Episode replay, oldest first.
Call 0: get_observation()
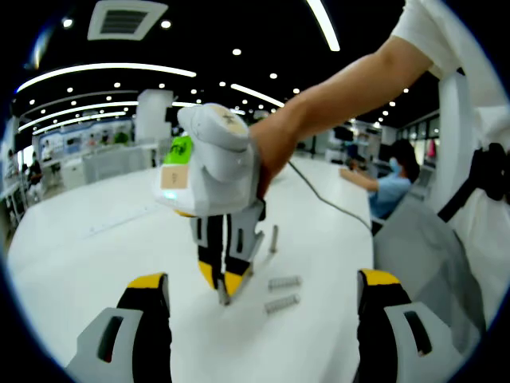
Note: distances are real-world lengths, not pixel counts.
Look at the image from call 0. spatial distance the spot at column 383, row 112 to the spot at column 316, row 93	250 inches
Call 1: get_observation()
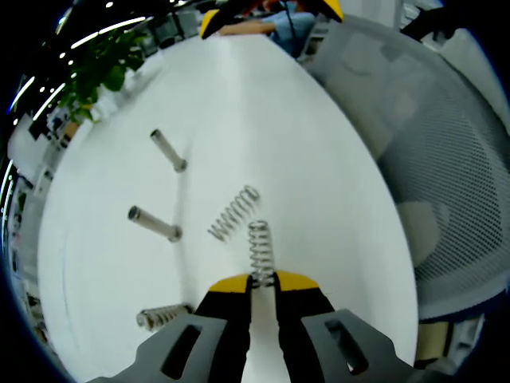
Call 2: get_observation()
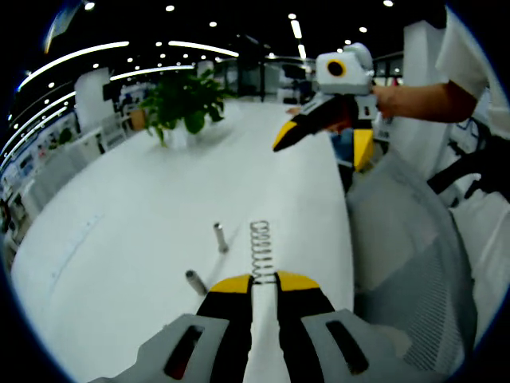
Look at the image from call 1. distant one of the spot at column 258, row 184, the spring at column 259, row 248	the spot at column 258, row 184
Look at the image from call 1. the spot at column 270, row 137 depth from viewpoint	7 inches
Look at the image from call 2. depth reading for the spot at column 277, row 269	9 inches
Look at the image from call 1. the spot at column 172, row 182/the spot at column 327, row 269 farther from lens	the spot at column 172, row 182
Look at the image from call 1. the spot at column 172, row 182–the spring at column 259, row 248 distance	5 inches
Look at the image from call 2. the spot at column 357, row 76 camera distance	6 inches
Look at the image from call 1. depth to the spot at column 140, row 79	19 inches
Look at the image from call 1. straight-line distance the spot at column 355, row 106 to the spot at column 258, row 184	7 inches
